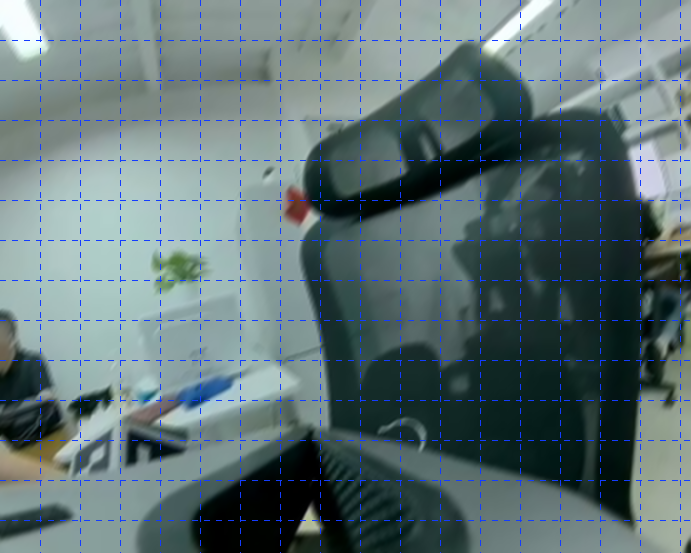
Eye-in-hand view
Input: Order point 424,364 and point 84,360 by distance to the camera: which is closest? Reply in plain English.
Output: The closer one is point 424,364.
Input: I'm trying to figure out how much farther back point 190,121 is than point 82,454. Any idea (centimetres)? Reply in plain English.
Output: My estimate is 150.0 centimetres.
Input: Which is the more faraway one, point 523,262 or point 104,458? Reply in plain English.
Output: I'd go with point 523,262.
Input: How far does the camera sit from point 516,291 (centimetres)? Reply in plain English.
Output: The depth is 29.8 centimetres.
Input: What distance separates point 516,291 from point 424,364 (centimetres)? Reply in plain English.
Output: Best guess: 14.9 centimetres.
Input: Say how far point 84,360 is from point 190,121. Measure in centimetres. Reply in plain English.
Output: Close to 174.1 centimetres.
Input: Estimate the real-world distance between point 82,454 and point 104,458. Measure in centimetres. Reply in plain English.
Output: Roughly 3.3 centimetres.
